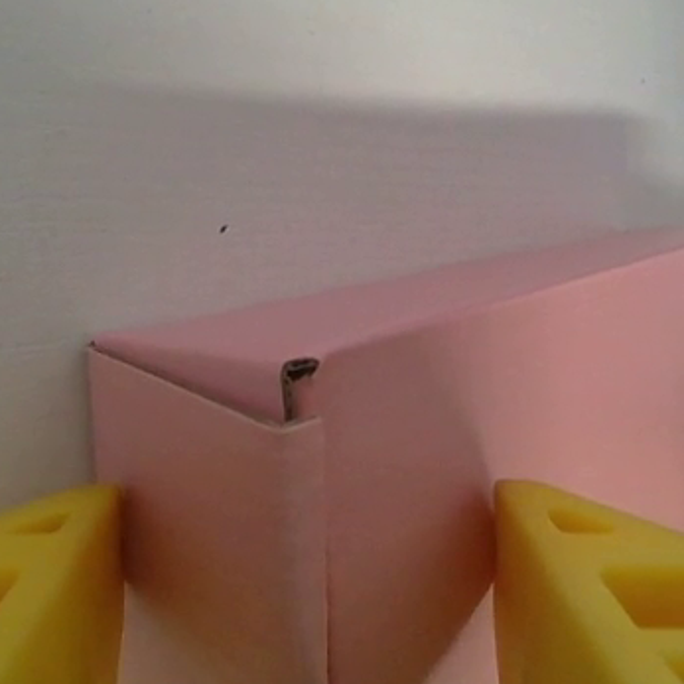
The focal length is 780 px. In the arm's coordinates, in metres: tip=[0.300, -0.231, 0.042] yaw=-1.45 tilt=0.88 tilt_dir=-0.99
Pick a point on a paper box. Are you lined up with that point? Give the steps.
Paper box: pixel (306, 452)
Going straight down, the gripper lands at: (323, 523)
Offset right in the image ≈ -0.015 m
Offset up in the image ≈ 0.016 m
Image right, in the arm's axes = (cos(yaw), sin(yaw)) = (cos(-1.45), sin(-1.45)) = (0.121, -0.993)
Image up, in the arm's axes = (-sin(yaw), cos(yaw)) = (0.993, 0.121)
Move = offset right × image right + offset up × image up = -0.015 × (0.121, -0.993) + 0.016 × (0.993, 0.121) = (0.014, 0.017) m
Goal = tip + move = (0.300, -0.231) + (0.014, 0.017) = (0.314, -0.214) m
Distance to move = √(0.014² + 0.017²) = 0.022 m
Lined up (within 0.02 m)? 0.022 ≥ 0.02, so no
